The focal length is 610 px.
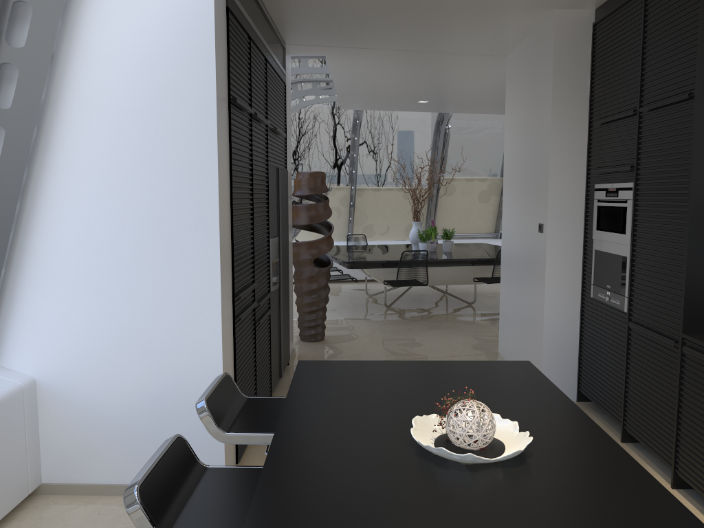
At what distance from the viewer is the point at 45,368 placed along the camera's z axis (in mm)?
3157

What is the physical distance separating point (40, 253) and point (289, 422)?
1.89m

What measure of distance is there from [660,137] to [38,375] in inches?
142

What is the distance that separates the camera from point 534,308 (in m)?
4.88

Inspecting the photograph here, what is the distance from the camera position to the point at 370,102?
8.69 meters

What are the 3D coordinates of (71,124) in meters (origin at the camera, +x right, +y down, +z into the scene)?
(-1.39, -0.69, 3.02)

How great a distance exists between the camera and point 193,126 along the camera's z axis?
3.00 m

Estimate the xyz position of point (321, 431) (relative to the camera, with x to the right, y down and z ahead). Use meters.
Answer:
(-0.09, 0.51, 1.86)

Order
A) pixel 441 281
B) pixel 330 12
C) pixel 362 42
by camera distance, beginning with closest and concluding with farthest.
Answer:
pixel 330 12 → pixel 362 42 → pixel 441 281

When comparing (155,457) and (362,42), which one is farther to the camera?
(362,42)

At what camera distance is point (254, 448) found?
3809mm

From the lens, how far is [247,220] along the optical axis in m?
3.75

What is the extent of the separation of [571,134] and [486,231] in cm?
769

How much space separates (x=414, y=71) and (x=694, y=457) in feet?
15.5

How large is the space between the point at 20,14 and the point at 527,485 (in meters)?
3.07

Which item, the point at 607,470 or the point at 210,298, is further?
the point at 210,298

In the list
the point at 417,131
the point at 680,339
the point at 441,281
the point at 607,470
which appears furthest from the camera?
the point at 417,131

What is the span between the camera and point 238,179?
351cm

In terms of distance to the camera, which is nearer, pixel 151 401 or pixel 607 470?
pixel 607 470

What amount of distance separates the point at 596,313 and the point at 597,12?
83.9 inches

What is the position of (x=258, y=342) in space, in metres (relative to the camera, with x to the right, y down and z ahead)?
(-0.63, 0.53, 4.14)

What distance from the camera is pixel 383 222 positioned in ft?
37.8

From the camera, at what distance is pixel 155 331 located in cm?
312
